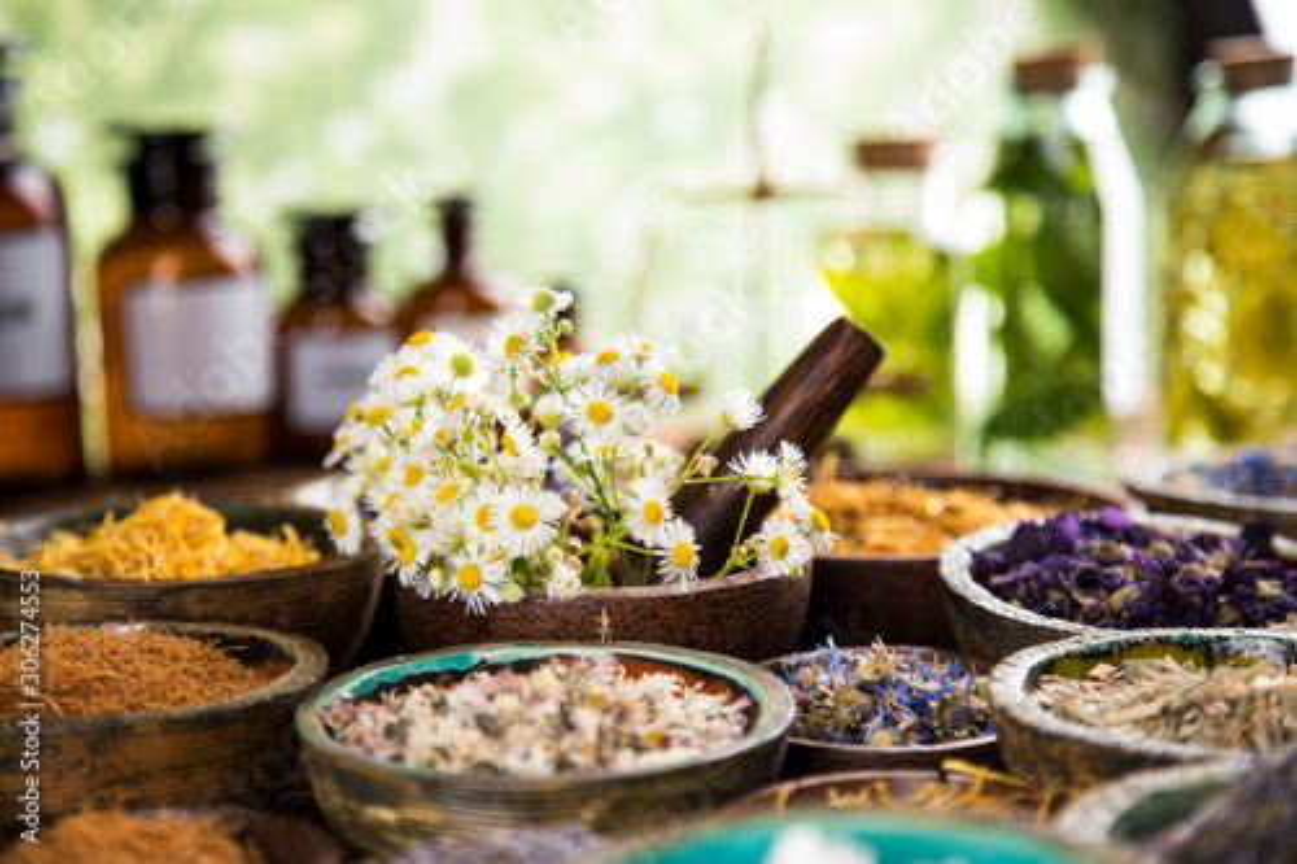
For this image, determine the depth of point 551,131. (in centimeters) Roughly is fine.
127 centimeters

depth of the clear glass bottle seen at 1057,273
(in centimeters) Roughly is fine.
104 centimeters

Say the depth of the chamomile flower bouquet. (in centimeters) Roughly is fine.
61 centimeters

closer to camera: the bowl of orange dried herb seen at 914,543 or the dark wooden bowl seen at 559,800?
the dark wooden bowl

